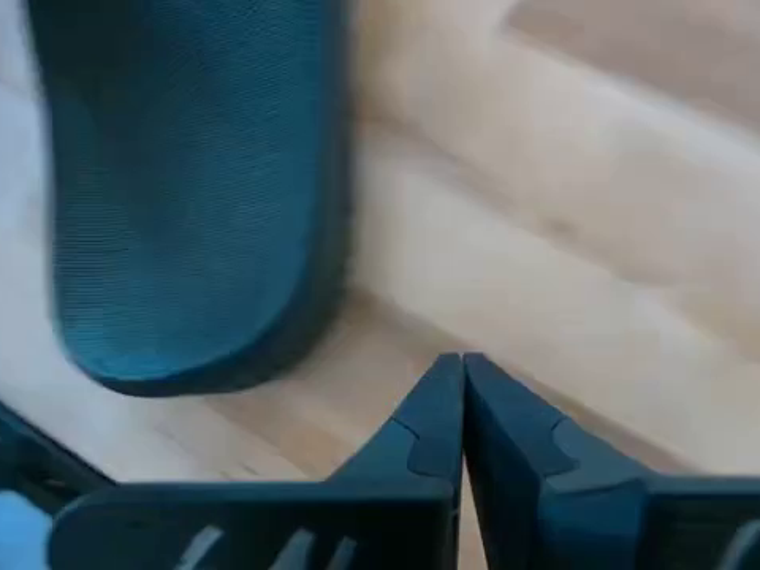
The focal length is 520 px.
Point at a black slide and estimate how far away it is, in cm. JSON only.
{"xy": [193, 86], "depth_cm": 14.3}
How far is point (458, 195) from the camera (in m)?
0.153
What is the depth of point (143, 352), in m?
0.137
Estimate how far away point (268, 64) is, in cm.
14.0
